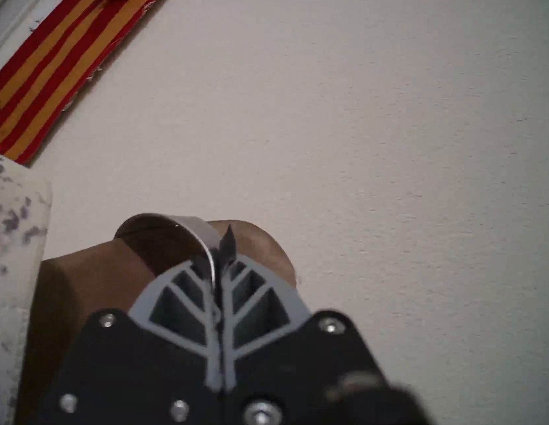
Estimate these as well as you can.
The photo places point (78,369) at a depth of 62 mm.
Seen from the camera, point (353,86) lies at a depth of 338 mm.
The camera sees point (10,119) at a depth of 536 mm.
